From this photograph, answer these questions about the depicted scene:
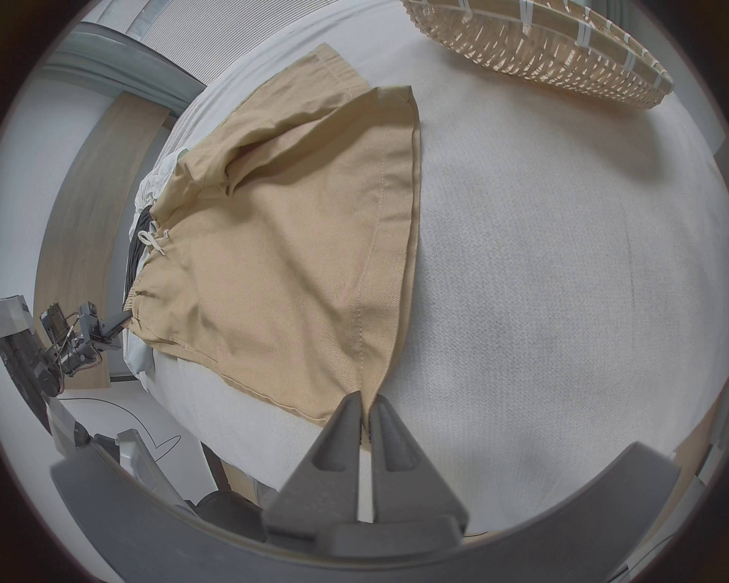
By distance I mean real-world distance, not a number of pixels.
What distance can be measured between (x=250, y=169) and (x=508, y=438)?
0.265 meters

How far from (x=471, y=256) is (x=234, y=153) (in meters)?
0.198

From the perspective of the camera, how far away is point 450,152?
0.099m

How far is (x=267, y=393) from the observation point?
123 mm

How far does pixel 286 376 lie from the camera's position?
4.71 inches

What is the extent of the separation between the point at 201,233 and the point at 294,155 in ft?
0.467

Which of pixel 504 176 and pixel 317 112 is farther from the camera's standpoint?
pixel 317 112

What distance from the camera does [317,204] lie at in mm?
123

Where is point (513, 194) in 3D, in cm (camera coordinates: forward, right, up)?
(8.5, 8.1, 5.3)

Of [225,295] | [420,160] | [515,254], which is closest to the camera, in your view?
[515,254]

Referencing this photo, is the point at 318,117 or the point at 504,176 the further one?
the point at 318,117

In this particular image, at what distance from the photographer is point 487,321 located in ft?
0.292

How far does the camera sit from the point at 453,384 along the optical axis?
94 millimetres

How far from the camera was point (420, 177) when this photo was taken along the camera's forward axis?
104 millimetres

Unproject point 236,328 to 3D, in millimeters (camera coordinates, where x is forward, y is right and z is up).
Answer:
(137, -100, -28)

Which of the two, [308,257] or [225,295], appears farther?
[225,295]

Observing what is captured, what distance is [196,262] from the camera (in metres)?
0.169

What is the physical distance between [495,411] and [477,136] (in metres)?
0.161

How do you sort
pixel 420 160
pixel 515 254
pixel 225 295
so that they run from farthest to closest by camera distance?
pixel 225 295, pixel 420 160, pixel 515 254

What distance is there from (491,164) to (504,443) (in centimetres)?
15.9

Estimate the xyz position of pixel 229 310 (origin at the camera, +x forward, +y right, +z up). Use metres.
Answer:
(0.142, -0.111, -0.015)

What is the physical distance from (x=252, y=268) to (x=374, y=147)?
0.407 ft

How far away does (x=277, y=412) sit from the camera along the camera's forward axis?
13.6 cm
